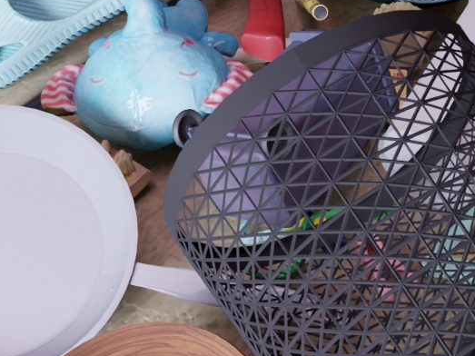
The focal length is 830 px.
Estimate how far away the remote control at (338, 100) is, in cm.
73.6
